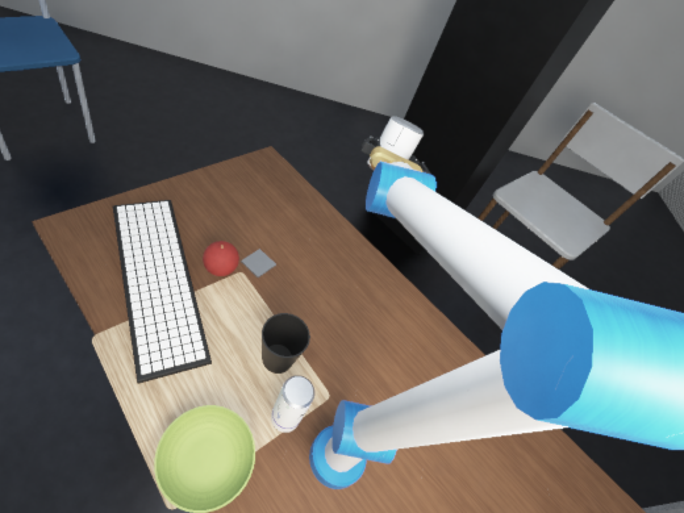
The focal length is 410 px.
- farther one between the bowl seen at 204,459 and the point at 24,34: The point at 24,34
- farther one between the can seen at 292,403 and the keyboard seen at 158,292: The keyboard
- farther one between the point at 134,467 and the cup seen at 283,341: The point at 134,467
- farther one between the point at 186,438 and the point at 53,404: The point at 53,404
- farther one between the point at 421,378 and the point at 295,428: The point at 421,378
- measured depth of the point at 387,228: 224 cm
